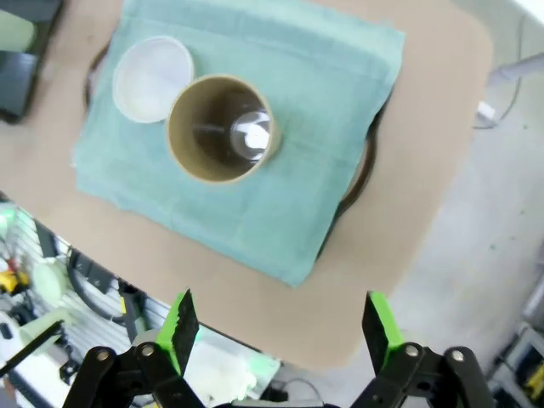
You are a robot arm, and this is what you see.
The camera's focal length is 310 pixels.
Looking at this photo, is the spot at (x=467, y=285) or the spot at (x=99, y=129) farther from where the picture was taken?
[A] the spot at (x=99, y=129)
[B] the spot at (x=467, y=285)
[B]
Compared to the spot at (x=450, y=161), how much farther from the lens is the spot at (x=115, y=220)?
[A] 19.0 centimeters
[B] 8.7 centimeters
[B]
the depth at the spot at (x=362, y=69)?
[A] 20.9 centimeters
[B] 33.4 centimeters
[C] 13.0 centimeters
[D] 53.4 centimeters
[B]
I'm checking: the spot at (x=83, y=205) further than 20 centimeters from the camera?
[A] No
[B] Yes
[B]
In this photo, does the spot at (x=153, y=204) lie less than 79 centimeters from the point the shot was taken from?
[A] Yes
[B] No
[A]
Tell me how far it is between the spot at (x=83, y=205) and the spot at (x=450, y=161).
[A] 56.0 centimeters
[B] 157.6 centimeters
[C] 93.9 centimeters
[A]
